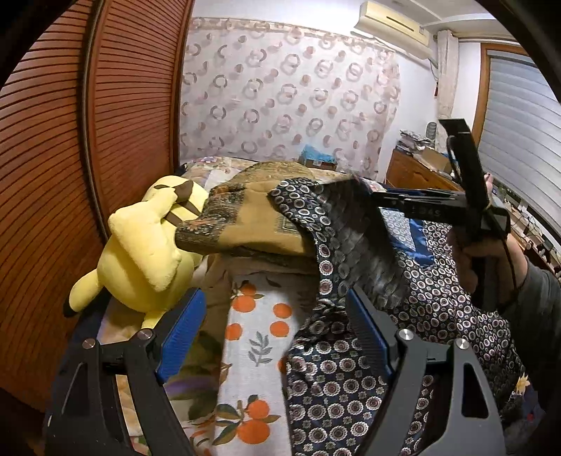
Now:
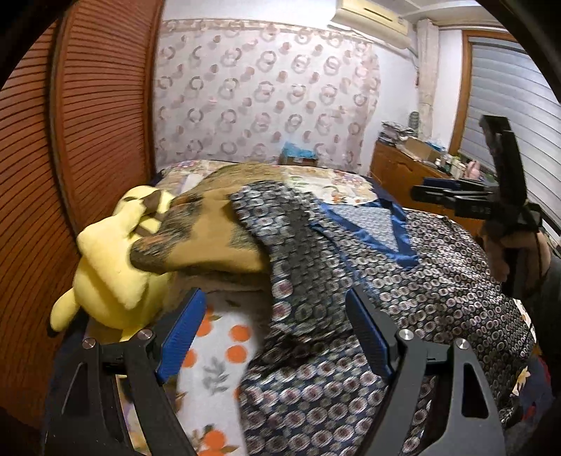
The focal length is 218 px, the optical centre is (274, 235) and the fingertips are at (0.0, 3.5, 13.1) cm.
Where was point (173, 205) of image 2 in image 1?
[213, 194]
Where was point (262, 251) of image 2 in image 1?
[306, 236]
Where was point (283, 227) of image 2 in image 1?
[320, 216]
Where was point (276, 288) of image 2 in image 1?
[321, 267]
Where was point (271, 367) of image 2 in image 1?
[313, 339]
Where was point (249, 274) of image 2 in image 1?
[293, 257]
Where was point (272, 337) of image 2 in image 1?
[318, 310]
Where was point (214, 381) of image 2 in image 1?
[259, 353]
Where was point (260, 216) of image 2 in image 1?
[300, 207]
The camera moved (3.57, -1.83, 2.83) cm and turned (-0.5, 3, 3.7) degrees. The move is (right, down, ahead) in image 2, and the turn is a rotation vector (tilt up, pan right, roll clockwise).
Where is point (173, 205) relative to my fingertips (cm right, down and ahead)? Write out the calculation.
Match in image 1: (213, 194)
Lens distortion: too large to triangulate
Estimated depth ≈ 30.4 cm
Right of the camera ≈ -15.5 cm
Down from the camera ≈ -4.6 cm
Offset = (right, down, depth) - fingertips = (-15.5, -4.6, 30.4) - (0.0, 3.5, 13.1) = (-15.5, -8.1, 17.3) cm
Is that point where the fingertips would close? no
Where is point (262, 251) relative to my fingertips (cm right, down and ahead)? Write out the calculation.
Match in image 1: (306, 236)
Lens distortion: small
Without the rotation = (306, 236) rotated by (0.5, -3, -3.7) degrees = (294, 232)
Parallax in x = 294 - 262 = 32 px
Pixels from centre = 294 - 274 = 20 px
Depth = (focal length × move right - pixels from centre × move ahead) / parallax = (218 × 3.57 - 20 × 2.83) / 32 = (778.26 - 56.6) / 32 = 721.66 / 32 = 22.6 cm
Right of the camera = (x - centre x) × depth / focal length = (262 - 274) × 22.6 / 218 = -1.2 cm
Down from the camera = (y - centre y) × depth / focal length = (251 - 235) × 22.6 / 218 = 1.7 cm
Offset = (right, down, depth) - fingertips = (-1.2, 1.7, 22.6) - (0.0, 3.5, 13.1) = (-1.2, -1.8, 9.5) cm
Is that point where the fingertips would close? no
